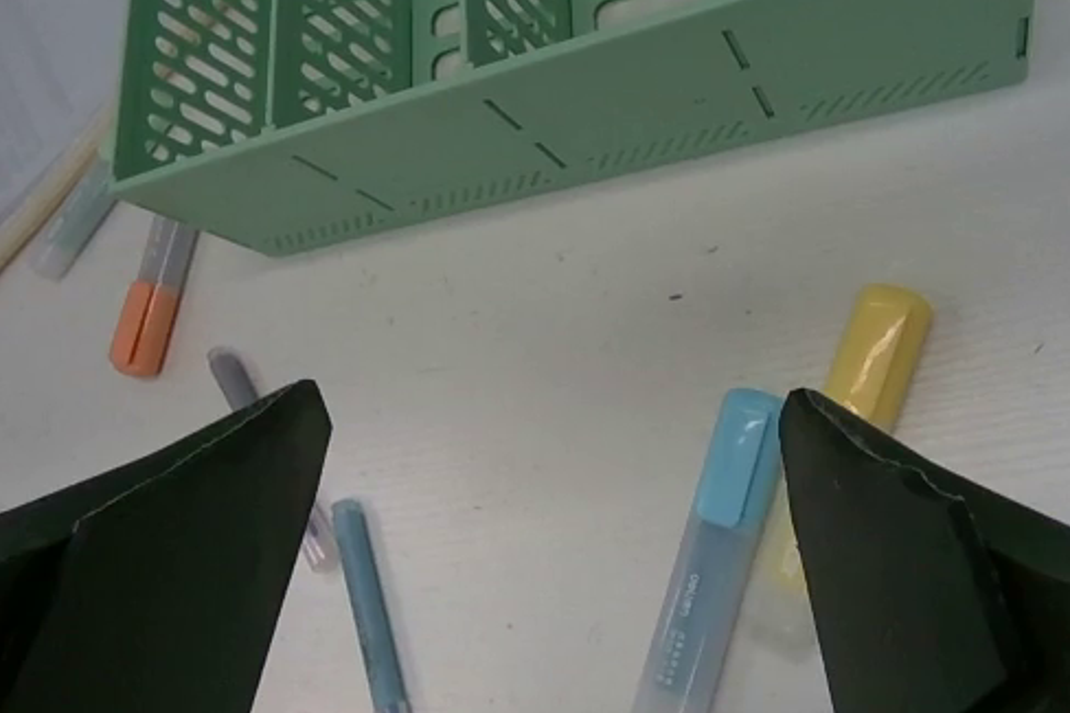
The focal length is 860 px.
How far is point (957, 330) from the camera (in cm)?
27.4
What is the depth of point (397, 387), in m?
0.359
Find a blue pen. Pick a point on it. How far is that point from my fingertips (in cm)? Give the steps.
Where the fingertips would meet: at (551, 409), depth ≈ 14.9 cm
Blue pen: at (735, 488), depth ≈ 28.2 cm
Ahead = object depth - fingertip depth = 28.2 - 14.9 = 13.3 cm
Right of the fingertips ≈ 5.5 cm
Down from the fingertips ≈ 4.1 cm
Straight-line distance = √(ahead² + right² + down²) = √(13.3² + 5.5² + 4.1²) = 15.0 cm
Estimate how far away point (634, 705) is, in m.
0.286
